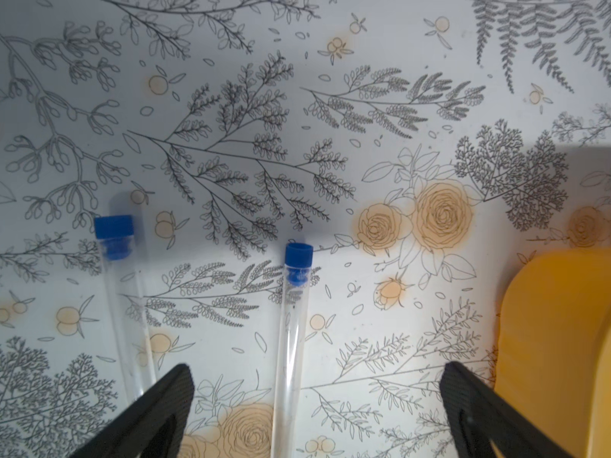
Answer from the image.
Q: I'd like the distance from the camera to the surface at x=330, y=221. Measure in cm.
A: ~15cm
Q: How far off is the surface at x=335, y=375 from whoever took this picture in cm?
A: ~16cm
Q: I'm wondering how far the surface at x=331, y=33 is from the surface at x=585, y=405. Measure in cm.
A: ~21cm
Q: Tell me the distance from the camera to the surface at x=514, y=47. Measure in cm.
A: ~15cm
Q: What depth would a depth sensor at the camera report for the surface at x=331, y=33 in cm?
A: ~14cm
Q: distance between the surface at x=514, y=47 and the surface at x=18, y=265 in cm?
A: ~30cm
